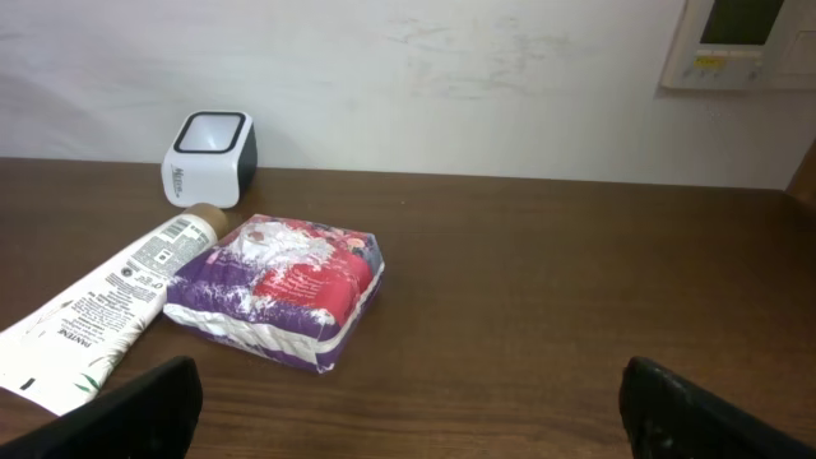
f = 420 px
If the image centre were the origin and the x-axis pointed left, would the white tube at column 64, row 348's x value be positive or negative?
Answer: positive
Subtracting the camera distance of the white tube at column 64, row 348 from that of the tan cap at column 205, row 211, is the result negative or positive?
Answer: positive
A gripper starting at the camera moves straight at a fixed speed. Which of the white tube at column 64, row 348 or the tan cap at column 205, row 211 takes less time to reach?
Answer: the white tube
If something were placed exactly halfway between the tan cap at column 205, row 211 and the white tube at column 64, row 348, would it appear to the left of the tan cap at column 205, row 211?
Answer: yes
